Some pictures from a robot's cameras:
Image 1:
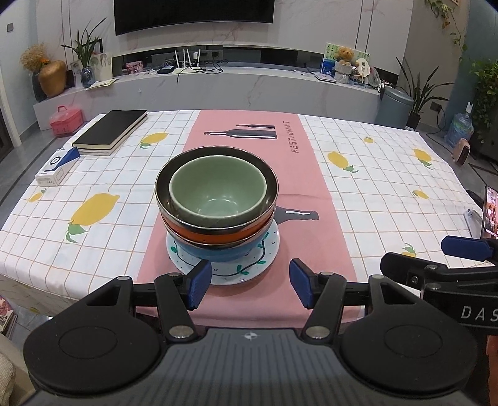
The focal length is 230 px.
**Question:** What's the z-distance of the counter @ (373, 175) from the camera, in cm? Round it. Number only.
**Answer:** 48

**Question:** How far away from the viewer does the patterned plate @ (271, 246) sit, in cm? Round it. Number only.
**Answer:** 30

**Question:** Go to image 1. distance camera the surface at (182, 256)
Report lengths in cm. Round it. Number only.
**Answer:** 28

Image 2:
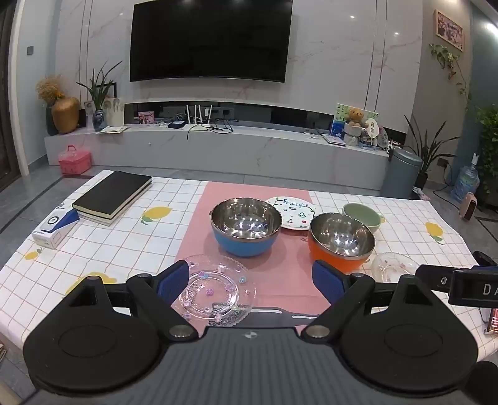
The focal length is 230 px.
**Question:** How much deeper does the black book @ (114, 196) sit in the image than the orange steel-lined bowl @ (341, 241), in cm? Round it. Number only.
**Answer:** 10

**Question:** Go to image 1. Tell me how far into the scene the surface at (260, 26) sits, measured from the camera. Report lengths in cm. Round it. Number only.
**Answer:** 137

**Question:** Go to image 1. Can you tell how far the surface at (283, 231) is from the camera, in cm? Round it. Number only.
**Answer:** 35

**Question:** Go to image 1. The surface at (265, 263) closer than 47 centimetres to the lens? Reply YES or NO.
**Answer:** YES

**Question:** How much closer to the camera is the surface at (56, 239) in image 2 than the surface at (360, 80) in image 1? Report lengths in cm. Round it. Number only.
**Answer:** 115

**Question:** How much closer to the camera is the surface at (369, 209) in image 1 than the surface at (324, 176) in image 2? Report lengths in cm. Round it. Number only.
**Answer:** 132

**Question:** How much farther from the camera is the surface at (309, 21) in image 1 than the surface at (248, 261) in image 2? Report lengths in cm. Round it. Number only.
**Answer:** 89

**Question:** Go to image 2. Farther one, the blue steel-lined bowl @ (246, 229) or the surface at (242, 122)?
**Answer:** surface at (242, 122)

